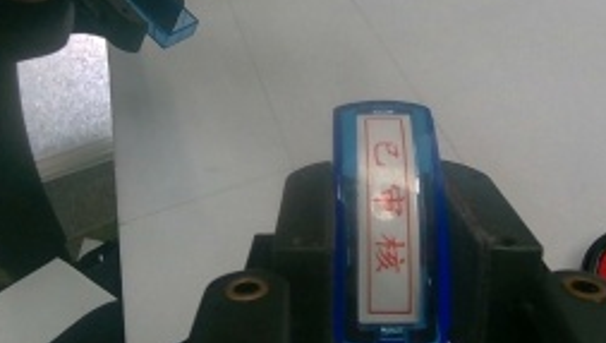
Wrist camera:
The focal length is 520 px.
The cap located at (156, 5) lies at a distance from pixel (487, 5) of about ten inches.
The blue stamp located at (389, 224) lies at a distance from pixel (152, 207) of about ten inches.
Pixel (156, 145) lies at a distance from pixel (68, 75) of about fifty-eight inches.
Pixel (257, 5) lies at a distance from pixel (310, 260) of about fifteen inches.
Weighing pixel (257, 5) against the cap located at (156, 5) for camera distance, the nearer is the cap located at (156, 5).
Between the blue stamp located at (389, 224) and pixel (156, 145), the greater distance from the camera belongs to pixel (156, 145).
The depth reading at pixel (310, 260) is three inches.
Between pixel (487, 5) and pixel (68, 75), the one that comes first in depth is pixel (487, 5).
